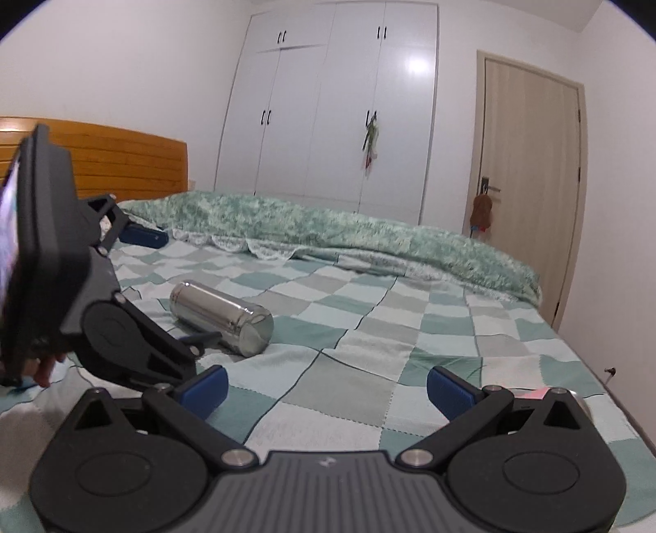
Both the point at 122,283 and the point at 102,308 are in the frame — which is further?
the point at 122,283

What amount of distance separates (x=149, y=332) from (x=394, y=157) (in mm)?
2031

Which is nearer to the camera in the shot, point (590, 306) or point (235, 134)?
point (590, 306)

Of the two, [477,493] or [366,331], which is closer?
[477,493]

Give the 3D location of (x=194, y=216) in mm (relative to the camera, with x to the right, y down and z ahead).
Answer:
(-554, -315, 1126)

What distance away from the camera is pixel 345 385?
30.6 cm

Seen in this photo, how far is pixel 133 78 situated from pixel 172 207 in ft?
3.459

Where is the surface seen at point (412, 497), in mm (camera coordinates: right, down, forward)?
(15, 38, 46)

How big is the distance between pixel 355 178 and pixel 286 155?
0.559 m

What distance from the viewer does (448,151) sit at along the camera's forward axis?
176.7cm

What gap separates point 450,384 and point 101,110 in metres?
1.989

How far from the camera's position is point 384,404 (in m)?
0.277

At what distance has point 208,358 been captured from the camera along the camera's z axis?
12.01 inches

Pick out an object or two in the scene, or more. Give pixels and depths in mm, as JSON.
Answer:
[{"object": "cup", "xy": [222, 318], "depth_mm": 338}, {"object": "door", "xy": [529, 165], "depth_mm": 1611}, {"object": "wardrobe", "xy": [329, 103], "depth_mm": 1912}]

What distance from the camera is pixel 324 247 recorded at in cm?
93.2

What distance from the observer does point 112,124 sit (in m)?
1.230

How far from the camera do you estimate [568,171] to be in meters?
1.519

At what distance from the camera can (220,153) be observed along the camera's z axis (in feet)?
7.373
